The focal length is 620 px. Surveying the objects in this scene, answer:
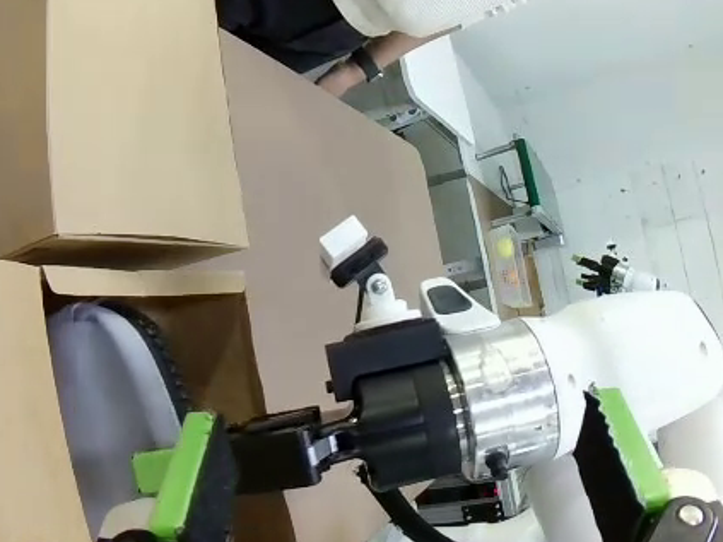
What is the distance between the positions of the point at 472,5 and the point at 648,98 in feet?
9.62

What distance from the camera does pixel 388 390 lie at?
1.074 ft

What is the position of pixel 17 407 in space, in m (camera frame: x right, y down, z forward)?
(-0.149, 0.060, 0.236)

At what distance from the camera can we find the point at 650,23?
9.190 feet

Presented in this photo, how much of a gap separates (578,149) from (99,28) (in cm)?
340.5

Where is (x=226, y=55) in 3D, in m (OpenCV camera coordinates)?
(-0.148, -0.235, 0.640)

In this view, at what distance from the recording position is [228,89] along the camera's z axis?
63.4cm

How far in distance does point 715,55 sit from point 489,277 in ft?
7.64

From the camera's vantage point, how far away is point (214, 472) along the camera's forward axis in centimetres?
12.3

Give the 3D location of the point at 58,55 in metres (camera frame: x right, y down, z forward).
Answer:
(-0.171, -0.120, 0.306)

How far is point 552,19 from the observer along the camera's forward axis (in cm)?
272.7

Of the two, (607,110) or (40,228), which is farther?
(607,110)

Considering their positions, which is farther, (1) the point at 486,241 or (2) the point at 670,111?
(2) the point at 670,111

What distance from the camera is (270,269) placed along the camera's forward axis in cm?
64.0

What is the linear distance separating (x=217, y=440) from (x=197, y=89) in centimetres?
35.0

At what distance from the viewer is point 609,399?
12.3 cm

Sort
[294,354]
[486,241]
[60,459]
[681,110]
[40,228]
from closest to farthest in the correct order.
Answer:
[60,459]
[40,228]
[294,354]
[486,241]
[681,110]

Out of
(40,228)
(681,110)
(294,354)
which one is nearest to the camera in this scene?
(40,228)

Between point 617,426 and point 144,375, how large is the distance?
27.3 centimetres

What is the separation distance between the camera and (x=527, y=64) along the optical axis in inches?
122.62

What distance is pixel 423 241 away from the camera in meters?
1.11

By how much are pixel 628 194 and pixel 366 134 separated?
2754 mm

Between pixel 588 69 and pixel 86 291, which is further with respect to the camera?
pixel 588 69
